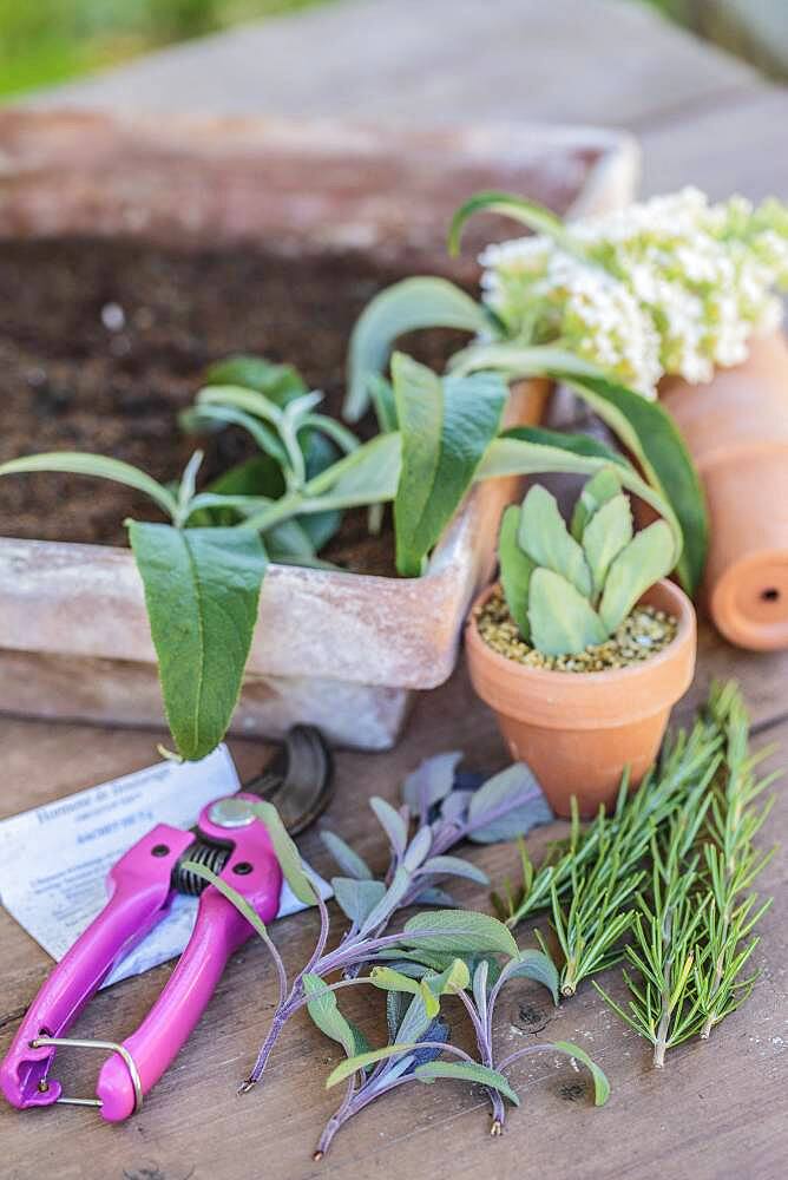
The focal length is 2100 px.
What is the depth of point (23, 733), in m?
0.713
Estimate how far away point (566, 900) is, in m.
0.621
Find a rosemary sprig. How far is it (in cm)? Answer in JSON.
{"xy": [701, 900], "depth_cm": 61.2}
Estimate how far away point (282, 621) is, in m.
0.645
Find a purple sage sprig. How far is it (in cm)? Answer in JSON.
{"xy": [400, 880], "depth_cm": 60.5}
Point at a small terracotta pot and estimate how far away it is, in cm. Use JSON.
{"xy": [585, 709], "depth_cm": 62.5}
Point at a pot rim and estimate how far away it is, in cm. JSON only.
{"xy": [590, 677], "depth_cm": 62.1}
